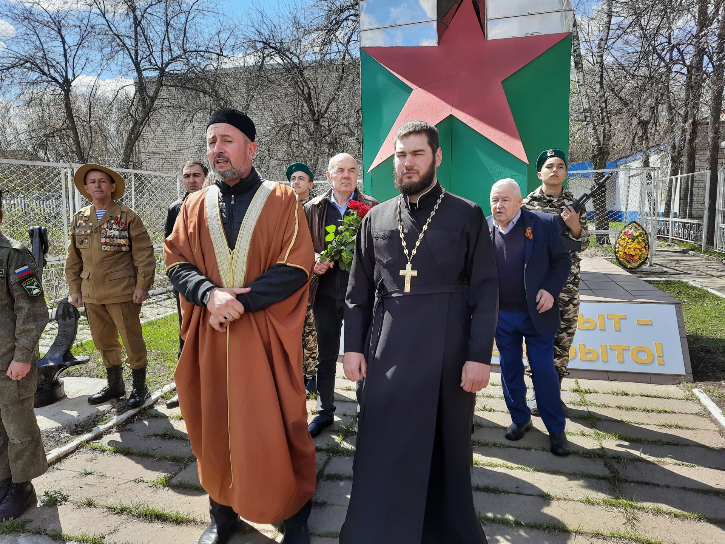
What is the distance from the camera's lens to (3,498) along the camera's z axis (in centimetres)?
264

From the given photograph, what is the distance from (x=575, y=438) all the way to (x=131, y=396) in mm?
3776

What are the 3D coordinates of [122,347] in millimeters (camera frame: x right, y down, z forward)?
(-2977, 941, 5688)

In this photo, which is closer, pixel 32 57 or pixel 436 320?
pixel 436 320

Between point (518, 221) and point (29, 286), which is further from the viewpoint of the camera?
point (518, 221)

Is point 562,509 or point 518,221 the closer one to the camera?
point 562,509

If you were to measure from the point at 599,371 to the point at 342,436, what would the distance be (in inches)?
107

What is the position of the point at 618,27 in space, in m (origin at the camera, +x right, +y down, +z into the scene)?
(4.85, -4.63, 8.67)

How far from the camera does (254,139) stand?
2518 millimetres

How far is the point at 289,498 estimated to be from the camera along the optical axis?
2295mm

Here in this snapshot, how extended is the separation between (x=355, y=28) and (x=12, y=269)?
11790 millimetres

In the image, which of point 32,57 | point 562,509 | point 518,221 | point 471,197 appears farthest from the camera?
point 32,57

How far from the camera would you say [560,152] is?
12.2 ft

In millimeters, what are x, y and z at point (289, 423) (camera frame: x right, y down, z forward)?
(-374, 780, 2355)

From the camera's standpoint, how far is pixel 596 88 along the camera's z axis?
53.1 ft

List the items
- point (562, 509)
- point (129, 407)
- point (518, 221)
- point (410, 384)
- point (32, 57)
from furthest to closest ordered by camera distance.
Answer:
1. point (32, 57)
2. point (129, 407)
3. point (518, 221)
4. point (562, 509)
5. point (410, 384)

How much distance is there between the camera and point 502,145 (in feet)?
17.2

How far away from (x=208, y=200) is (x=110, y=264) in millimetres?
2126

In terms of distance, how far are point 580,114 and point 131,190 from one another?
15812 millimetres

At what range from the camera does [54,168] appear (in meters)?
9.38

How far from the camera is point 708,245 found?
13.9 m

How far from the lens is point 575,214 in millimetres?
3584

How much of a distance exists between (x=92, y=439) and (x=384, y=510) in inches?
105
